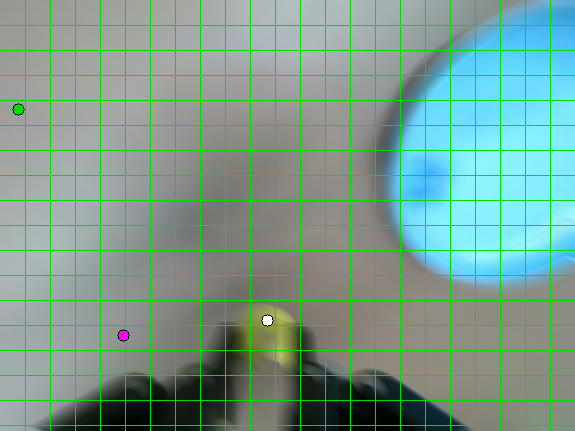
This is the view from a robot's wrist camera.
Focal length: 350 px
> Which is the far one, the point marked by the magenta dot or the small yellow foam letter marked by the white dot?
the point marked by the magenta dot
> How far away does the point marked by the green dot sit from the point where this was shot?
238 millimetres
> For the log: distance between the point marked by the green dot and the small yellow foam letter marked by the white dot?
232 millimetres
